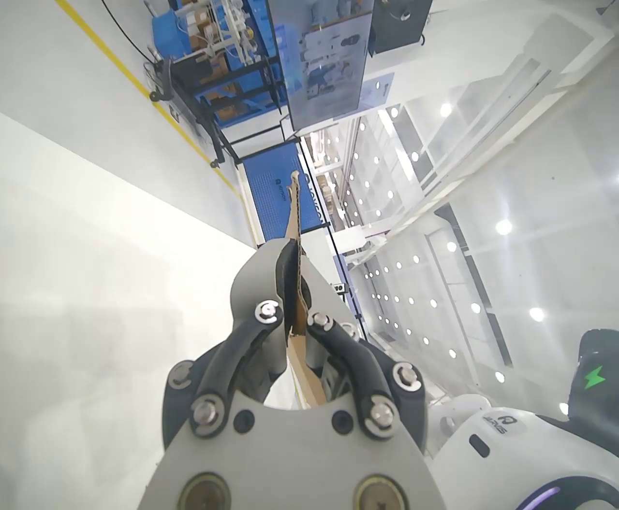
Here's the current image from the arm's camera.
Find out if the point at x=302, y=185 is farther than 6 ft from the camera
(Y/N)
Y.
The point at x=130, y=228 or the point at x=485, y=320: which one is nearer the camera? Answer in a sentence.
Of the point at x=130, y=228 and the point at x=485, y=320, the shallower in depth is the point at x=130, y=228.
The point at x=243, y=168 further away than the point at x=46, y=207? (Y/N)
Y.
